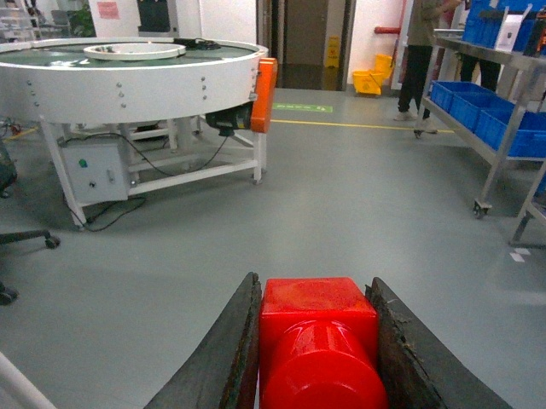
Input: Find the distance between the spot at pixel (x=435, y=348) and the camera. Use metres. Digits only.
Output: 0.072
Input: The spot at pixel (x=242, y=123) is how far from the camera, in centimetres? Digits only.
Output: 205.1
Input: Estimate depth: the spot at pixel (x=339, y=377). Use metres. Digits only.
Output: 0.069
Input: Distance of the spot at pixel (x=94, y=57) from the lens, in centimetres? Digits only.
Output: 196.7
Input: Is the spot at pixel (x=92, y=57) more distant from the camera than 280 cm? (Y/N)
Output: N
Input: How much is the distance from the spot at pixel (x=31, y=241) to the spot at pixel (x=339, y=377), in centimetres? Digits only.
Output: 217.4
